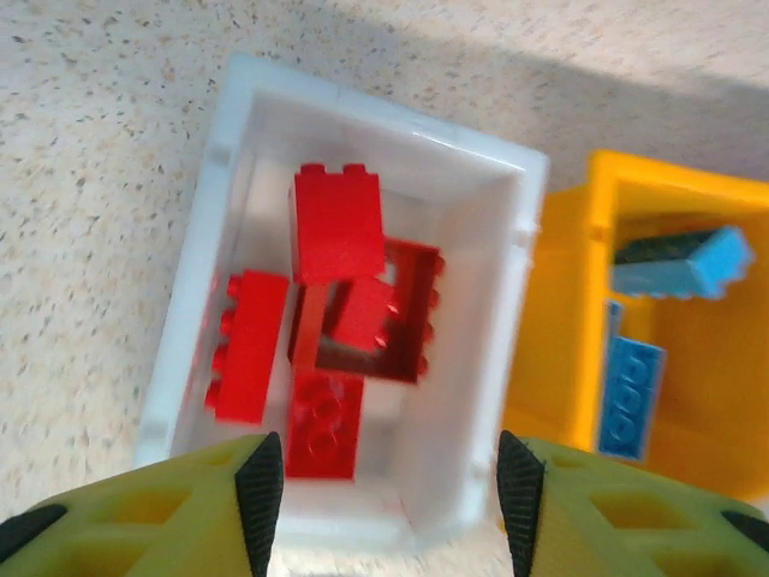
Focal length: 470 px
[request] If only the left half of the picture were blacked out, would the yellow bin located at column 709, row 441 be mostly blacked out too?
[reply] No.
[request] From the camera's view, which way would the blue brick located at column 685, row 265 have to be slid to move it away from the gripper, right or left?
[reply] Right.
